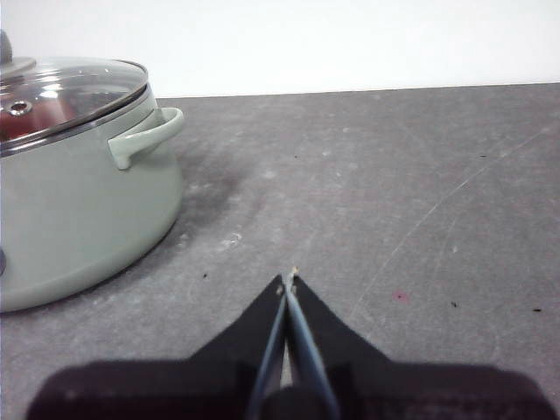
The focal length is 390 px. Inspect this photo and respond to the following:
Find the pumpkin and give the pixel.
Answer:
[19,124]

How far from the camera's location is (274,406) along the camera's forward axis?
0.087 metres

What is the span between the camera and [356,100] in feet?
2.284

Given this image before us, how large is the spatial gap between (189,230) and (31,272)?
14.4 cm

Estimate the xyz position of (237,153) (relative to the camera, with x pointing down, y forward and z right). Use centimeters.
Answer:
(-7.8, 55.3, -6.9)

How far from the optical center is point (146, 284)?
33.4 cm

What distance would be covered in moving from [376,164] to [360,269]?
19.3cm

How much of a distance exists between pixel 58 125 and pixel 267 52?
1.820 ft

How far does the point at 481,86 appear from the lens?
68.6cm

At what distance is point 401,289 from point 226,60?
0.629 m

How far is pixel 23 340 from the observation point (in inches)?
11.56

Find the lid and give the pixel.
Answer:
(79,87)

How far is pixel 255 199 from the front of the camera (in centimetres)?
43.8

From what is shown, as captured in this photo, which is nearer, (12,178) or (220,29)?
(12,178)

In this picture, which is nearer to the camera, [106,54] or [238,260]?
[238,260]

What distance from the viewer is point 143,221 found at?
0.330m

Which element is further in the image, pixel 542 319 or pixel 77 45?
pixel 77 45

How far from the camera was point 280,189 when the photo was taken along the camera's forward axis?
17.79 inches

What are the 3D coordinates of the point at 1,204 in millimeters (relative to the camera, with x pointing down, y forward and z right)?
(-3, 256, -185)
